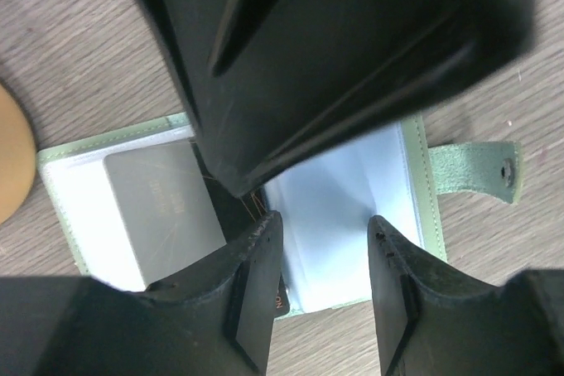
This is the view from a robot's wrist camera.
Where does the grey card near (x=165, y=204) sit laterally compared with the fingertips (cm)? left: 6.4
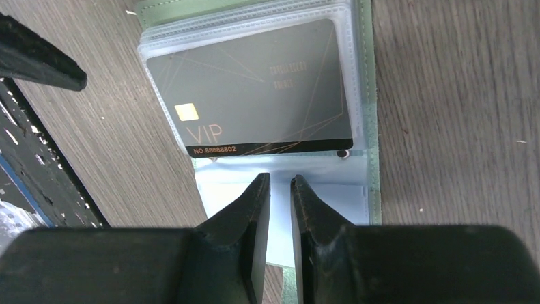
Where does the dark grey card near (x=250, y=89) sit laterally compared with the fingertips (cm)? left: 1.1
